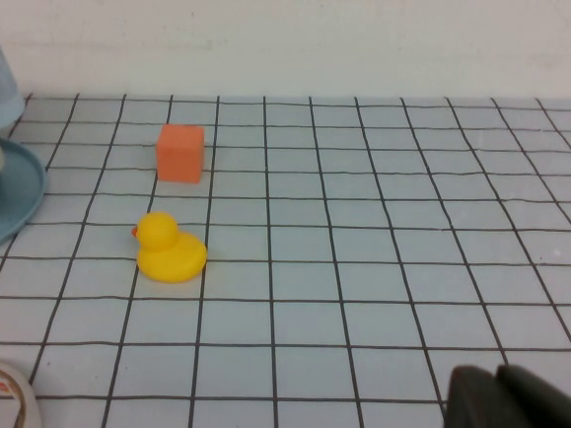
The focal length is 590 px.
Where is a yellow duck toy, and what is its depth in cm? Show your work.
Location: (171, 256)
Edge pixels: (135, 226), (194, 276)
Apparent size = √((194 - 135)² + (276 - 226)²) = 77 px
Real size ≈ 5.3 cm
Distance = focal length · real size / apparent size = 590 · 5.3 / 77 = 40.6 cm
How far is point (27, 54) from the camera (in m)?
0.596
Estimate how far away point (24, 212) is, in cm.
46.4
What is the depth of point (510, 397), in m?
0.097
